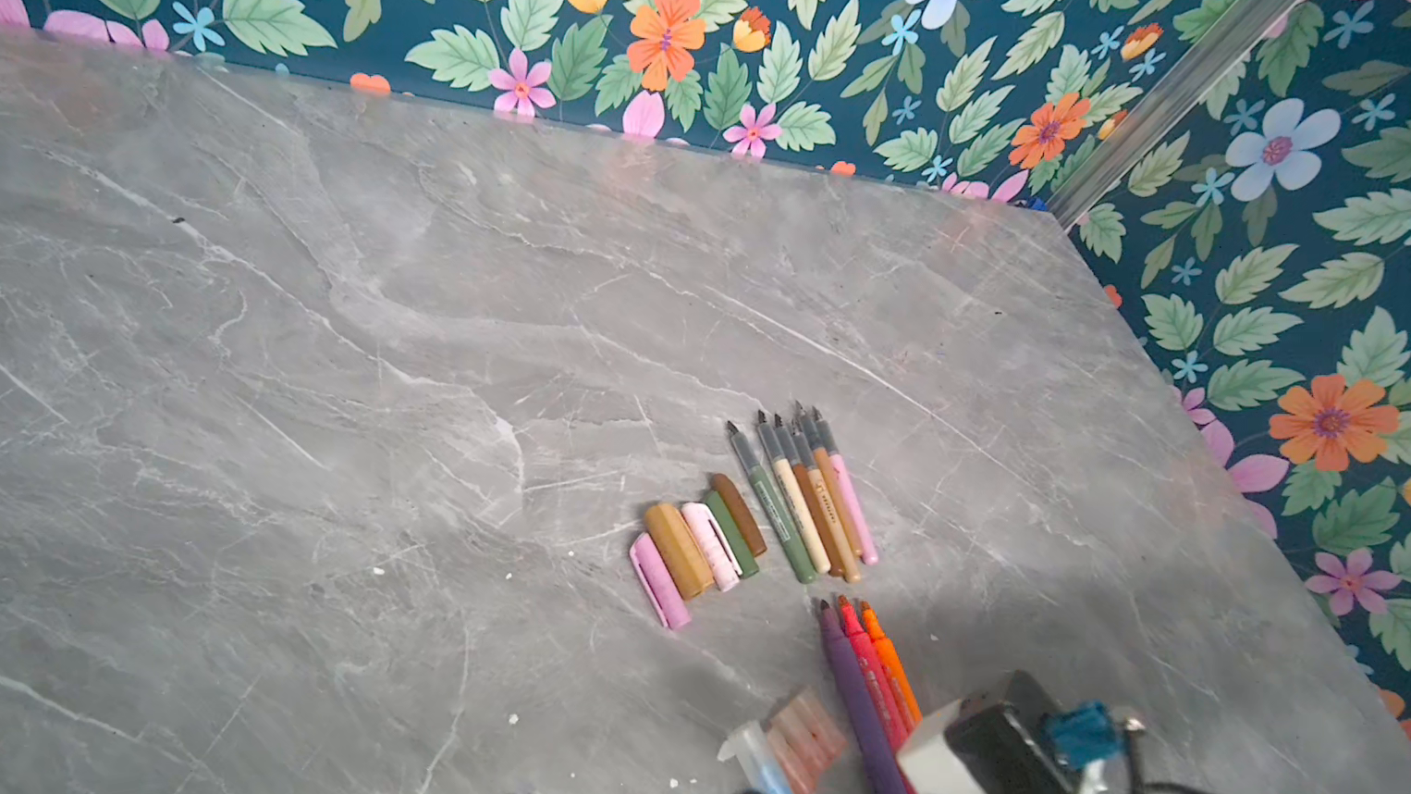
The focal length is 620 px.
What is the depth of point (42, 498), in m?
0.308
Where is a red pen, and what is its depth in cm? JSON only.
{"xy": [871, 667], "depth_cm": 38.4}
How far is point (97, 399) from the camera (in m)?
0.339
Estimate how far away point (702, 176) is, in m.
0.613
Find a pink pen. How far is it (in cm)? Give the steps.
Pixel: (847, 486)
Edge pixels: (818, 411), (872, 564)
Span in the image = √((872 - 818)² + (564 - 411)²) = 162 px
True span ≈ 11.6 cm
Depth = focal length · true span / span in the image = 620 · 11.6 / 162 = 44.4 cm
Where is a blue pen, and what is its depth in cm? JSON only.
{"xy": [748, 744], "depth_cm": 34.4}
